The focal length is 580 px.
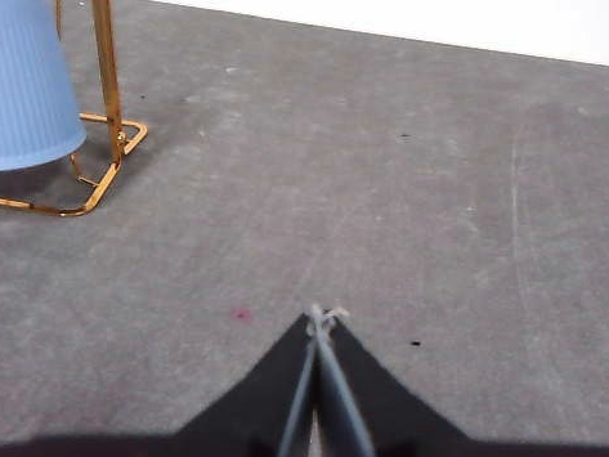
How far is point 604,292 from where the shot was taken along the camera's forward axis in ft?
1.110

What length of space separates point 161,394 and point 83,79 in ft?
1.136

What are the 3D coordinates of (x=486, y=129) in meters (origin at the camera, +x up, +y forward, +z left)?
(0.089, 0.512, -0.162)

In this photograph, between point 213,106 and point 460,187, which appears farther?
point 213,106

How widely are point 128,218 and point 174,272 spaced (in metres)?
0.058

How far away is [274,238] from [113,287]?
96 mm

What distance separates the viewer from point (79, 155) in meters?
0.404

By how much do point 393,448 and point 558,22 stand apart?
73.6 cm

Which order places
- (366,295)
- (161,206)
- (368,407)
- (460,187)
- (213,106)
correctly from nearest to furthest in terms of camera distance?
(368,407)
(366,295)
(161,206)
(460,187)
(213,106)

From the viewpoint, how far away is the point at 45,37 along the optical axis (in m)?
0.295

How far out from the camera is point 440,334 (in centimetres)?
29.8

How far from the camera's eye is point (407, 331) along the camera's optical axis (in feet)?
0.974

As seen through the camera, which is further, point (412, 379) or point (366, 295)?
point (366, 295)

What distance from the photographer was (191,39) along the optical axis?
0.619m

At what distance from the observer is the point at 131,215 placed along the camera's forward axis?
353mm

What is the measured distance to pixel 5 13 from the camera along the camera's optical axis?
0.274 m

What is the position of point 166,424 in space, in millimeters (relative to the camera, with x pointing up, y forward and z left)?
(-80, 241, 56)

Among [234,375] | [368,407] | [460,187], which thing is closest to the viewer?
[368,407]

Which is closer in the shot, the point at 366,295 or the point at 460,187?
the point at 366,295

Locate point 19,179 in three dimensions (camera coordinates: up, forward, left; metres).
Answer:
(0.031, 0.373, 0.179)

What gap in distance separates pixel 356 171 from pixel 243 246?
0.124 m

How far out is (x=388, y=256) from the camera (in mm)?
346

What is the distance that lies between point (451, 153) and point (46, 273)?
0.310 meters
